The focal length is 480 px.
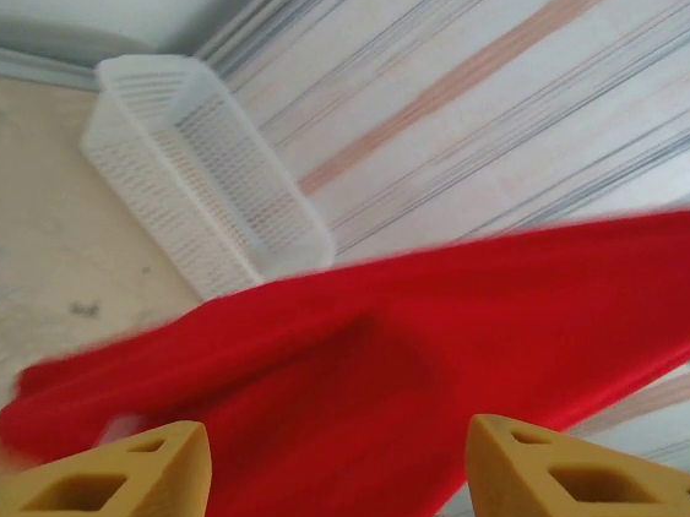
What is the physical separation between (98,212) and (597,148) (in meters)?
0.627

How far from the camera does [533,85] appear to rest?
2.134 ft

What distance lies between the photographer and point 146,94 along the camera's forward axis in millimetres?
600

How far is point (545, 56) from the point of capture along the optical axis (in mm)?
640

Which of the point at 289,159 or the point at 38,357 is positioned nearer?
the point at 38,357

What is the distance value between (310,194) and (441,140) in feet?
0.715

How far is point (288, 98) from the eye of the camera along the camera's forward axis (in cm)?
74.7

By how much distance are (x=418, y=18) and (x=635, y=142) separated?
33.4cm

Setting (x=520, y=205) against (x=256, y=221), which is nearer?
(x=520, y=205)

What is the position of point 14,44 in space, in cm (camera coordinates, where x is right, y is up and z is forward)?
(-41.1, 26.6, 57.7)

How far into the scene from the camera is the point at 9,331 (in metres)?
0.371

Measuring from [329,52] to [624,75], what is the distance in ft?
1.314

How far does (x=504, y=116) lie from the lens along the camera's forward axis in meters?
0.668

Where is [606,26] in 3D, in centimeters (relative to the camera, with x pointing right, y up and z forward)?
(33.1, 29.4, 61.4)

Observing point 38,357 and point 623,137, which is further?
point 623,137

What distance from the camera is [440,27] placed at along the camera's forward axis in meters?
0.668

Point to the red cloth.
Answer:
[433,341]

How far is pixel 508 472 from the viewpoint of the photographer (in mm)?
73
